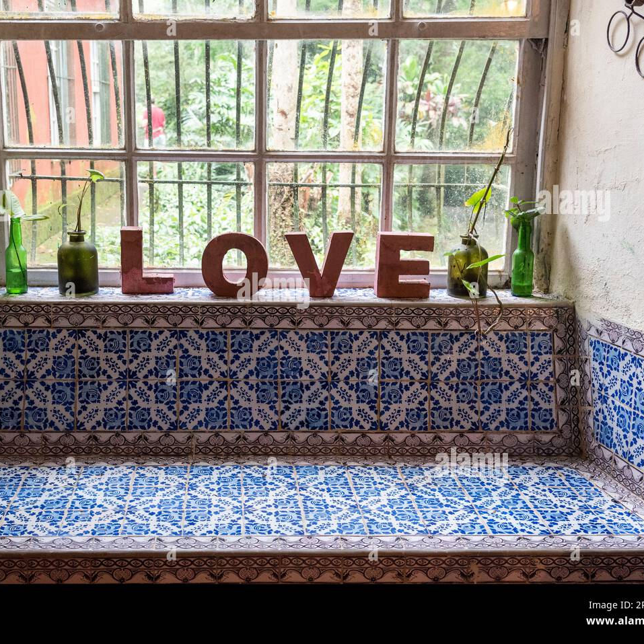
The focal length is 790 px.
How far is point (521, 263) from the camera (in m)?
2.766
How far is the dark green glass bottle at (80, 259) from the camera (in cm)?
274.2
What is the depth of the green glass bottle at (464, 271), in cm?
273.0
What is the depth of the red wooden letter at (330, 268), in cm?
272.1
